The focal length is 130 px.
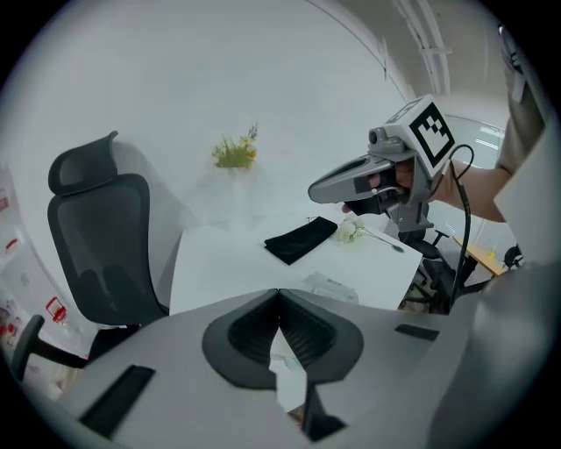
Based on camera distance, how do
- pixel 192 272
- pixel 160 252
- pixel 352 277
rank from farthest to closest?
pixel 160 252 > pixel 352 277 > pixel 192 272

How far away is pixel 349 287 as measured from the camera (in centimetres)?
30.0

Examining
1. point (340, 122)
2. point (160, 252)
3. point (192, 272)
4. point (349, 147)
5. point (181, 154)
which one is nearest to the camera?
point (192, 272)

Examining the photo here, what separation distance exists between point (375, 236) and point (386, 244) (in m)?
0.067

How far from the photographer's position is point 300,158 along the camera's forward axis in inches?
23.98

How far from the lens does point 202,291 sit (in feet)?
0.818

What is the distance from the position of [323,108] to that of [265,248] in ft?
2.442

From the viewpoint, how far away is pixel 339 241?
0.486m

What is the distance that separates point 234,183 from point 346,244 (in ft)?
1.527

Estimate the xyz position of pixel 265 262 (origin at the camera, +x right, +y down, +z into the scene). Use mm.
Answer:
(-39, 108, 365)

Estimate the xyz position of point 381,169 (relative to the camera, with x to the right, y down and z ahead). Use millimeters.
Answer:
(105, -56, 110)

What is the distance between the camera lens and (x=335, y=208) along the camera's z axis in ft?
2.900

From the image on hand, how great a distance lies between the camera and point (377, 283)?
307mm

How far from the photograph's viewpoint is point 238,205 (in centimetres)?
45.4

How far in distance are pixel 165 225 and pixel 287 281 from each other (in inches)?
20.47

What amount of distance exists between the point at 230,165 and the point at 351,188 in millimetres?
364

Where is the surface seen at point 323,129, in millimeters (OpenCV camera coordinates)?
(239, -505, 592)

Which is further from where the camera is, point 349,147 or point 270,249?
point 349,147

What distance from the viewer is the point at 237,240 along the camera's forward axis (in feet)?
1.475

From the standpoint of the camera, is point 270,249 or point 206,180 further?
point 206,180

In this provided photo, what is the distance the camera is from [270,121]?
1.536 feet

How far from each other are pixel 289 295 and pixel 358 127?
1.066 meters

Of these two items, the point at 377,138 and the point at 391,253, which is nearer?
the point at 377,138
